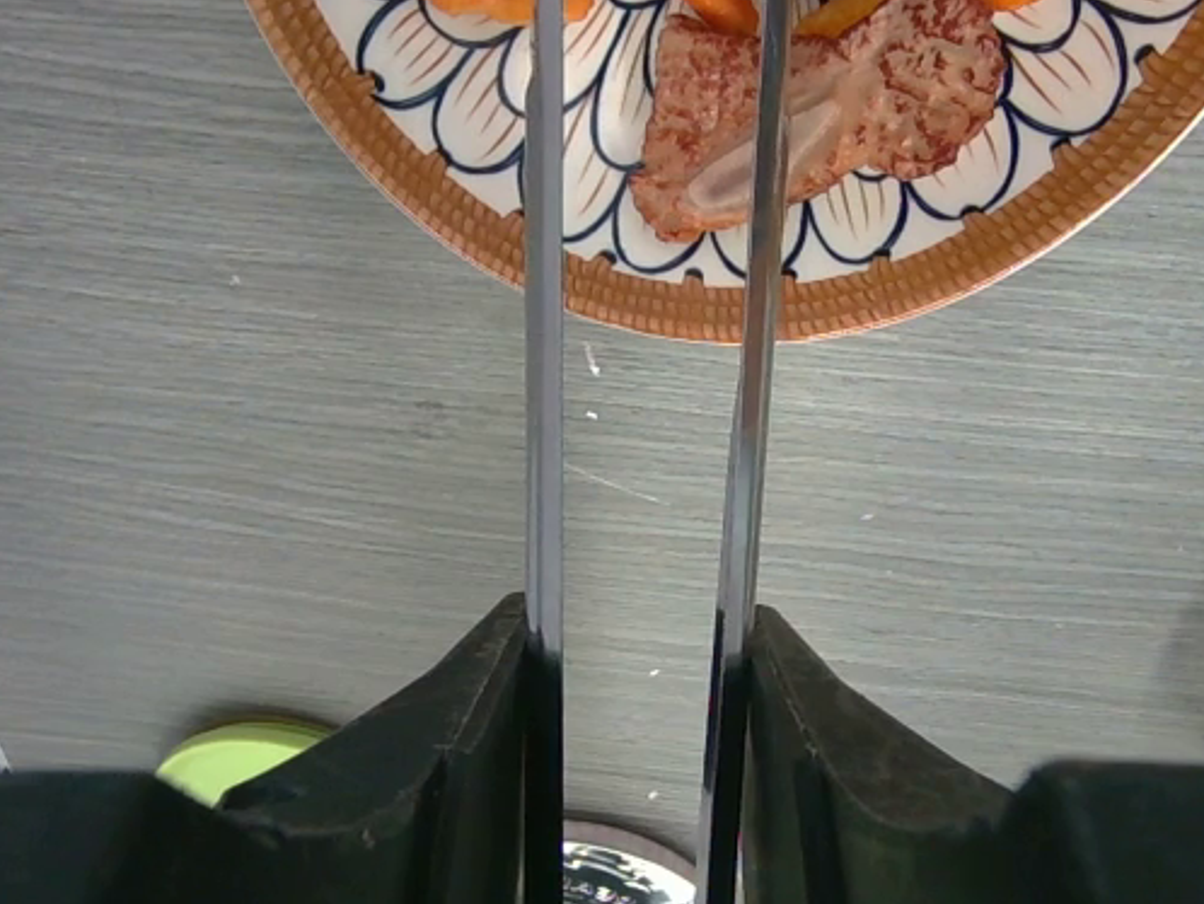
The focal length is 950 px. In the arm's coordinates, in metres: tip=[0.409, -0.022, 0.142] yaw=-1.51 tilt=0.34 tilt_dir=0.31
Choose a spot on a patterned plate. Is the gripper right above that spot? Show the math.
Patterned plate: pixel (1132, 44)
Spot straight below the gripper: (679, 325)
Error right in the image: about 0.089 m
Error up in the image: about 0.075 m
Image right, in the arm's axes = (cos(yaw), sin(yaw)) = (cos(-1.51), sin(-1.51)) = (0.061, -0.998)
Image up, in the arm's axes = (-sin(yaw), cos(yaw)) = (0.998, 0.061)
Move = error right * image right + error up * image up = 0.089 * (0.061, -0.998) + 0.075 * (0.998, 0.061) = (0.080, -0.084) m
Target = tip + move = (0.409, -0.022) + (0.080, -0.084) = (0.489, -0.106) m
Length of the move = sqrt(0.080^2 + (-0.084)^2) = 0.116 m
Lined up (within 0.02 m)? 0.116 >= 0.02, so no
